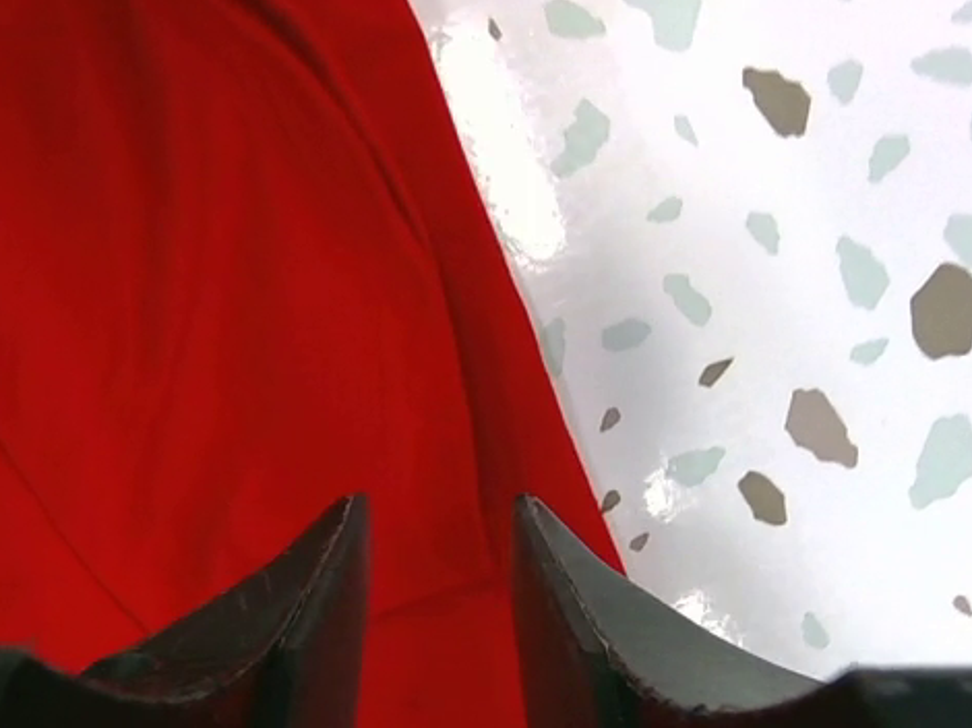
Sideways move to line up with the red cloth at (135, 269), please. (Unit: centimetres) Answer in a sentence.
The side offset from the fingertips to the red cloth works out to 7.7 cm to the left.
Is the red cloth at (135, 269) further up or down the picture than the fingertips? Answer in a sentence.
The red cloth at (135, 269) is further up in the picture.
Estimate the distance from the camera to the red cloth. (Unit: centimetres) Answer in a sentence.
As far as I can tell, the red cloth is 20.6 cm from the camera.
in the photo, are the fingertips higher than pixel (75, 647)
Yes.
